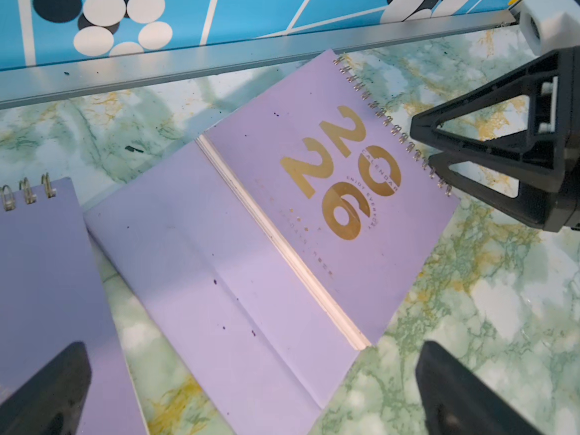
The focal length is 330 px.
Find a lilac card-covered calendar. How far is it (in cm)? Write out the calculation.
Pixel: (269, 241)
Edges: (211, 128), (367, 346)
Size in the image = √((367 - 211)² + (346 - 128)²) = 268 px
Real size ≈ 15.5 cm
Distance from the camera = focal length · real size / size in the image = 330 · 15.5 / 268 = 19.1 cm
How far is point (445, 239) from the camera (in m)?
0.253
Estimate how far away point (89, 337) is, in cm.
14.0
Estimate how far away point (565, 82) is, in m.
0.160
